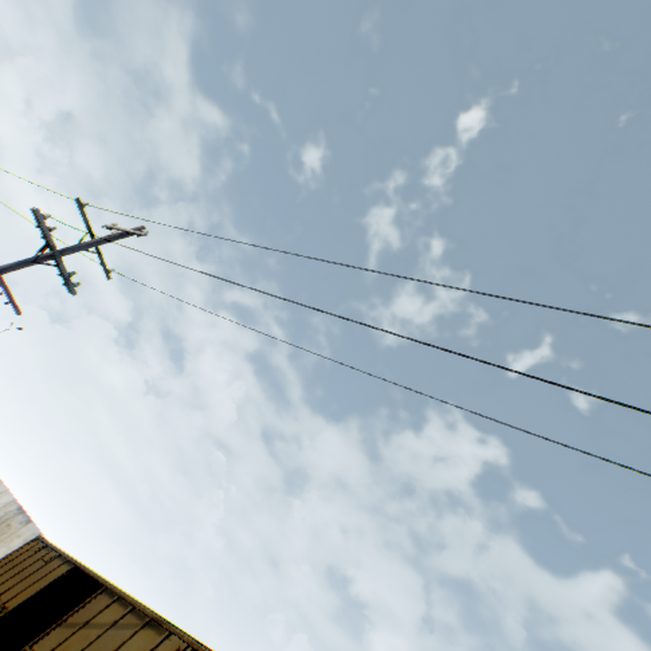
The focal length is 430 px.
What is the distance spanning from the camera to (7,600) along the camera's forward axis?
37.0 ft

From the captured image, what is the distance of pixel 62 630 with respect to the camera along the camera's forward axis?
8.87 meters

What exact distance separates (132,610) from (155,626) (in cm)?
113

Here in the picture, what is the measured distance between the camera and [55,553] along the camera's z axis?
43.0 ft

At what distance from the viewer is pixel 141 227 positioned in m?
13.5

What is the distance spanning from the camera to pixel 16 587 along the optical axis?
1198cm

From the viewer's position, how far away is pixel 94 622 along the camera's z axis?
28.4ft

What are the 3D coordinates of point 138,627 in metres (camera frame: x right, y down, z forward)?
(-3.38, 5.53, 7.78)

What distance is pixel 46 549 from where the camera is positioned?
1392 centimetres

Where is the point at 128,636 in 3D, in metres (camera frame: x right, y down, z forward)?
(-3.51, 5.60, 7.64)

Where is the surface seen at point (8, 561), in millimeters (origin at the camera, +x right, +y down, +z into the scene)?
(-10123, 7638, 14105)

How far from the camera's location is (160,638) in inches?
285

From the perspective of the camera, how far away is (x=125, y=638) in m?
7.64
